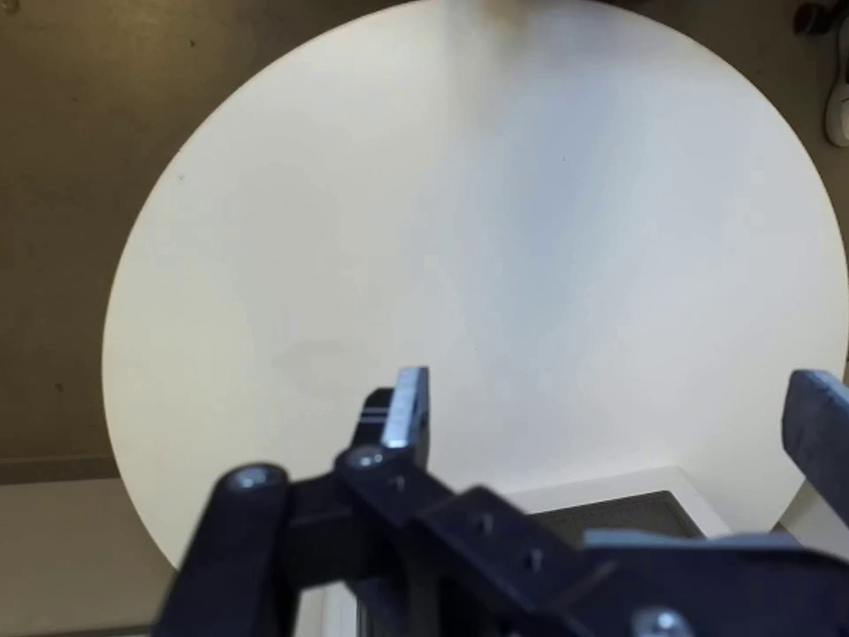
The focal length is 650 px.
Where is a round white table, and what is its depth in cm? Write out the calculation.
Location: (482, 264)
Edges: (110, 294), (843, 250)
Size in pixels = sqrt((843 - 110)**2 + (294 - 250)**2) = 734 px
Physical size ~ 84.1 cm
Distance from the camera = focal length * physical size / size in pixels = 650 * 84.1 / 734 = 74.5 cm
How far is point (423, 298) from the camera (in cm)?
74.3
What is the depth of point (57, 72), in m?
1.252
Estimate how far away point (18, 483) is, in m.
1.521
